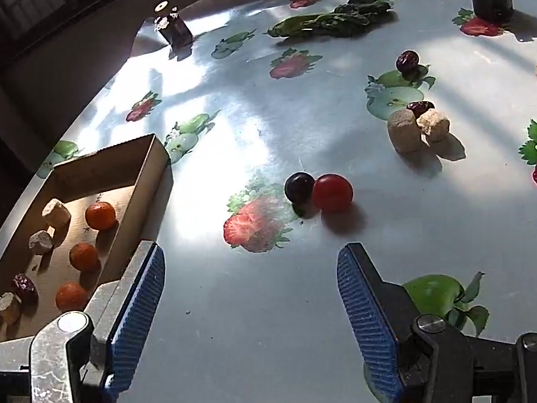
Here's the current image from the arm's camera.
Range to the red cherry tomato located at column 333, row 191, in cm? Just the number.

27.7

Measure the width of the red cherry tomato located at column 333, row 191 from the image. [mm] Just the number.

31

